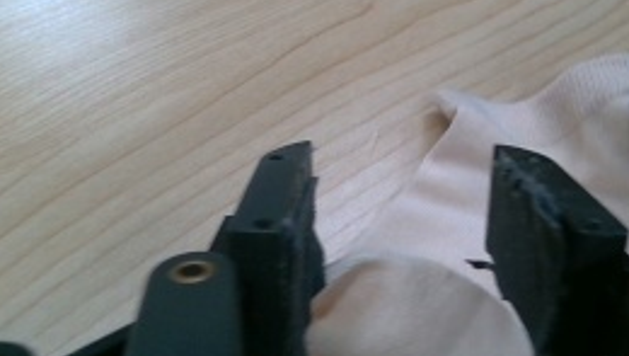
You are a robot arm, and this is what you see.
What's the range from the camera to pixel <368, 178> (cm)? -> 15.5
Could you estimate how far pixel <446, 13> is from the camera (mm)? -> 203
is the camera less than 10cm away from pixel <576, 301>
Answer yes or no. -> Yes.
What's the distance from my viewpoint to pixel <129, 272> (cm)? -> 13.2
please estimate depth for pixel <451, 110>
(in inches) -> 6.6
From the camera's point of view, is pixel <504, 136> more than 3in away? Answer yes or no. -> Yes.
